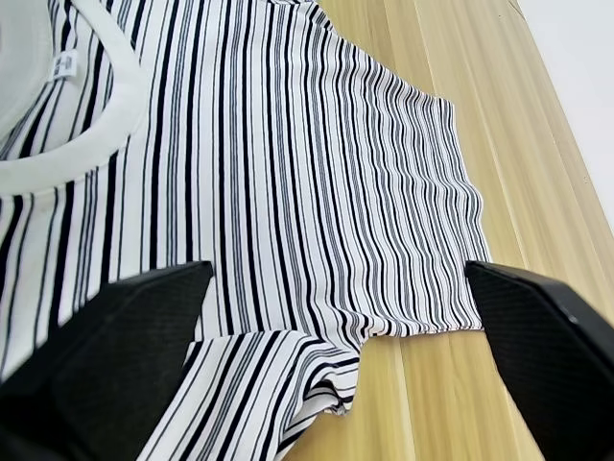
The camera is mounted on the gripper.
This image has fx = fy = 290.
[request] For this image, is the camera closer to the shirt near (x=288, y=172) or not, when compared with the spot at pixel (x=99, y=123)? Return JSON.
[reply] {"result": false}
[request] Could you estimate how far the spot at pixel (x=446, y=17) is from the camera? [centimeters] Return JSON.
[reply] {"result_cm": 54.2}
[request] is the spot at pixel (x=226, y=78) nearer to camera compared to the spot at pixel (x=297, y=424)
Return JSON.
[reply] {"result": false}
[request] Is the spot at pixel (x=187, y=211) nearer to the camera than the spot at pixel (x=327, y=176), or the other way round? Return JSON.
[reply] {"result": "spot at pixel (x=187, y=211)"}
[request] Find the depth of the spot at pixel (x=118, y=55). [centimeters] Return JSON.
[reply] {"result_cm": 19.3}
